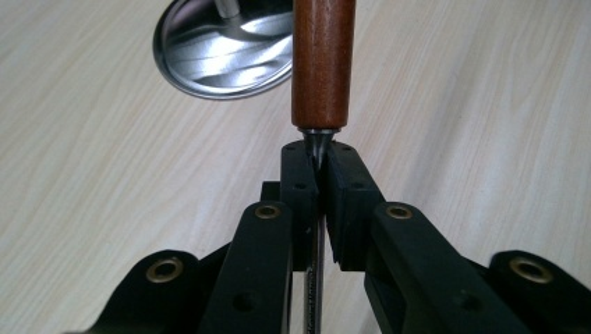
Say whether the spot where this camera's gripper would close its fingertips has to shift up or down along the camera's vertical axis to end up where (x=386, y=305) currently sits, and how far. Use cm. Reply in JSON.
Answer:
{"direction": "down", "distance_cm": 2.7}

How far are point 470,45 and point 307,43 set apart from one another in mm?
212

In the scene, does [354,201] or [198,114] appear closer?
[354,201]

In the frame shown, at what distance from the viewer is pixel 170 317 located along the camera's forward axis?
1.96 inches

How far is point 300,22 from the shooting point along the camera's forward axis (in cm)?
9.1

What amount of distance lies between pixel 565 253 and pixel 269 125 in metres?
0.203

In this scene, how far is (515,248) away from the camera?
181 mm

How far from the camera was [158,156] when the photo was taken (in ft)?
0.745

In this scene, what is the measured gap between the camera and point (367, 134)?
219mm

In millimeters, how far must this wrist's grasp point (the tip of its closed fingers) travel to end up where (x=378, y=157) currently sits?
110

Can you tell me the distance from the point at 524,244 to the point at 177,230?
0.220 meters

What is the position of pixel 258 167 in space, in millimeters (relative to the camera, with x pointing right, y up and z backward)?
(-25, -1, -216)

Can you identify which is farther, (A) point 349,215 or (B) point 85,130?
(B) point 85,130

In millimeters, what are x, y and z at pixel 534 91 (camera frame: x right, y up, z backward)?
(176, 55, -219)

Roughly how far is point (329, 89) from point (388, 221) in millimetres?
44

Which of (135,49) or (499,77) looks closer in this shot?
(499,77)

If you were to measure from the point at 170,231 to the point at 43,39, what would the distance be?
0.795 feet

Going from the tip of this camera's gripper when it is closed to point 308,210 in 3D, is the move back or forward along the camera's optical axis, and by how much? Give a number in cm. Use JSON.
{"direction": "back", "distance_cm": 3.0}

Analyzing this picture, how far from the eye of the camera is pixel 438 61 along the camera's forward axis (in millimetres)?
236

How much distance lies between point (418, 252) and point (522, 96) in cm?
22.2

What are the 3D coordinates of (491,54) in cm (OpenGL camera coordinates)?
(15.5, 8.8, -23.5)

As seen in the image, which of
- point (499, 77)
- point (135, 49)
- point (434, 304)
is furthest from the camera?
point (135, 49)

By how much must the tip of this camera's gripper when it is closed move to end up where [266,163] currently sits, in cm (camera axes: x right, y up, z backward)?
(-3.0, 0.9, -10.4)

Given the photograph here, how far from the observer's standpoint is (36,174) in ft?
0.757

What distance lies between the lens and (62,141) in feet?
0.788

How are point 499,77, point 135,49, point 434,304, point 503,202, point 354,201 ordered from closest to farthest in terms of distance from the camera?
point 434,304
point 354,201
point 503,202
point 499,77
point 135,49

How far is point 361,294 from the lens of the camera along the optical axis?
17.9cm
